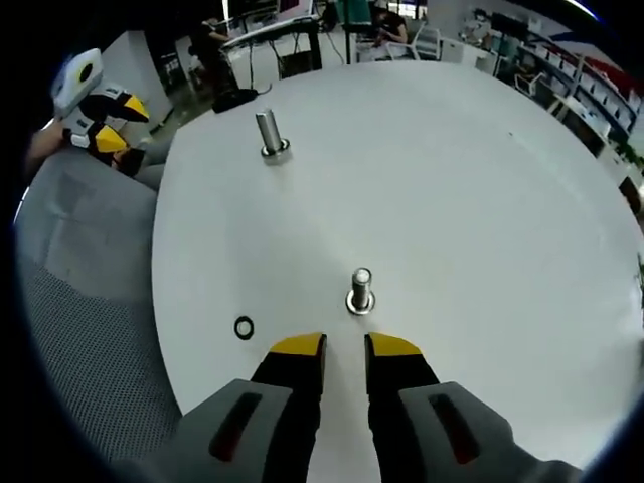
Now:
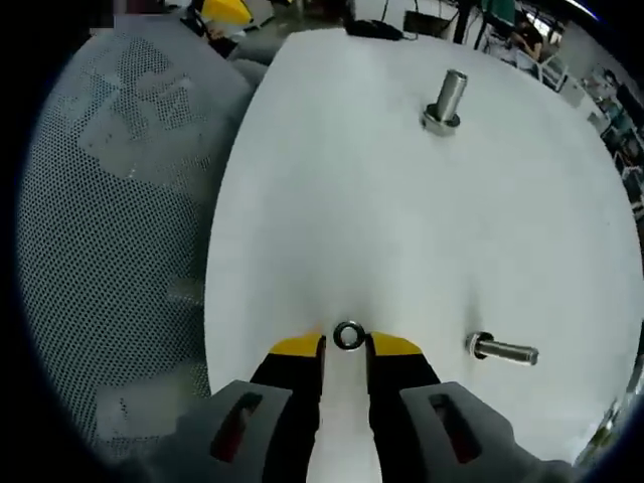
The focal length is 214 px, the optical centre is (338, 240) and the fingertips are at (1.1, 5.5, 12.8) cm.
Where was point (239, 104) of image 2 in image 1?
[149, 207]
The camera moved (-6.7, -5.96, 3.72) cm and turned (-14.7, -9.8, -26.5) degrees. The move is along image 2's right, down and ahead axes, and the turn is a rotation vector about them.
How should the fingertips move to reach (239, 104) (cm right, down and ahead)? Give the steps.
In image 1: (149, 207)
Lens distortion: too large to triangulate
Depth by eye ≈ 19.2 cm
Right of the camera ≈ -11.6 cm
Down from the camera ≈ -15.9 cm
Offset = (right, down, depth) - fingertips = (-11.6, -15.9, 19.2) - (1.1, 5.5, 12.8) = (-12.7, -21.4, 6.4) cm
Is that point where the fingertips would close? no
